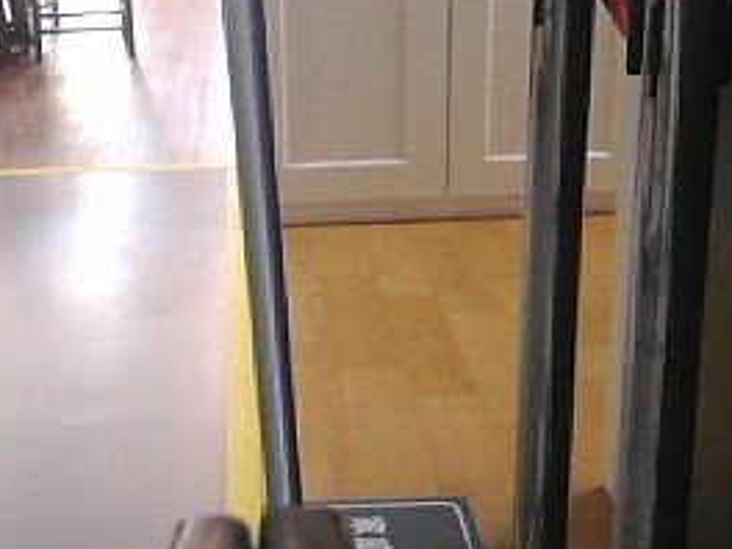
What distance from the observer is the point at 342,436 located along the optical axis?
7.691ft

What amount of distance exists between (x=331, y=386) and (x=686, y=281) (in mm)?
1451

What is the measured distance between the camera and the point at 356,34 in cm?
334.5

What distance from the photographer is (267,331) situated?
88.5 cm

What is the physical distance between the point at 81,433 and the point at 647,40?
4.869 ft

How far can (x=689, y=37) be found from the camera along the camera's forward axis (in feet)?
3.54

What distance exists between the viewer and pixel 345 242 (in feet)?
10.98

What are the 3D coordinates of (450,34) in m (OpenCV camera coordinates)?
(0.203, -0.584, 3.358)

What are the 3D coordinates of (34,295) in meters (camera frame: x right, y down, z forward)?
(-0.721, 0.045, 2.943)

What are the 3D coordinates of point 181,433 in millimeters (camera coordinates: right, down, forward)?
(-314, 271, 2321)

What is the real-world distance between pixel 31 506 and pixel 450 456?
2.223 feet

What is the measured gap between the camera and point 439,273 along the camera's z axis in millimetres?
3104

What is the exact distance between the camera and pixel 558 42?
4.485ft

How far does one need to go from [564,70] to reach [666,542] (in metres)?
0.47

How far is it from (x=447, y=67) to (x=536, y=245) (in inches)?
78.35

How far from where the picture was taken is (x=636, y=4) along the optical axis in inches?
43.88

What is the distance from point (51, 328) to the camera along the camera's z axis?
2.77 metres
